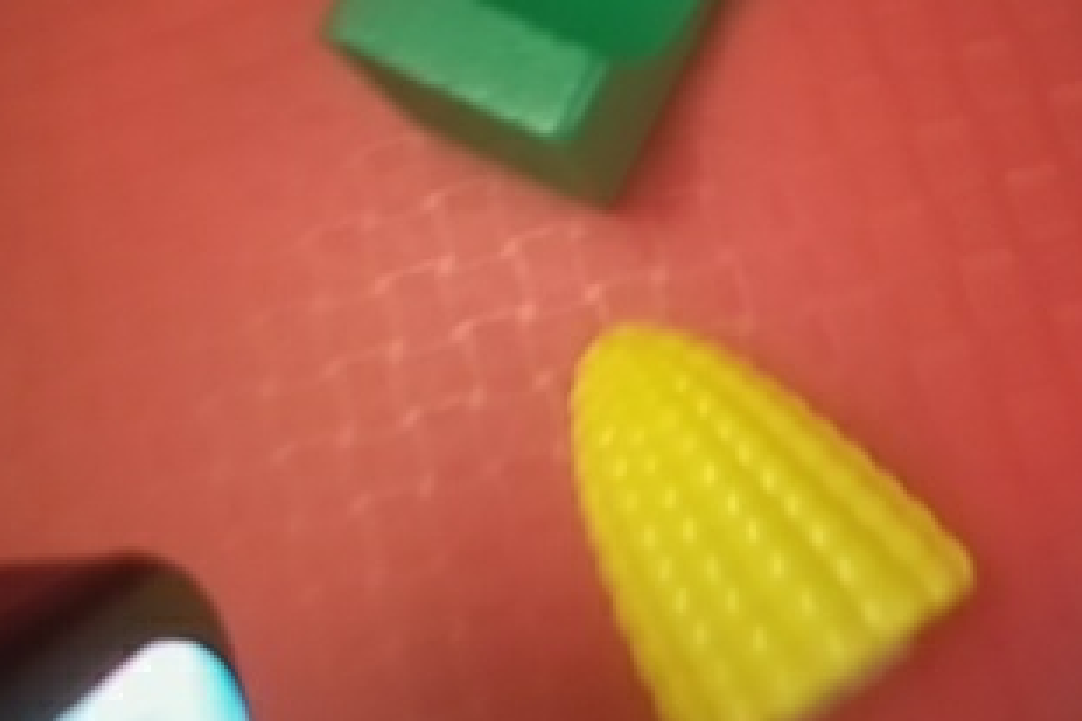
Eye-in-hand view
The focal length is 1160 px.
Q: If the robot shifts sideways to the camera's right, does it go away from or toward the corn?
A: Toward.
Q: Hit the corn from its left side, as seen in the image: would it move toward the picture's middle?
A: No.
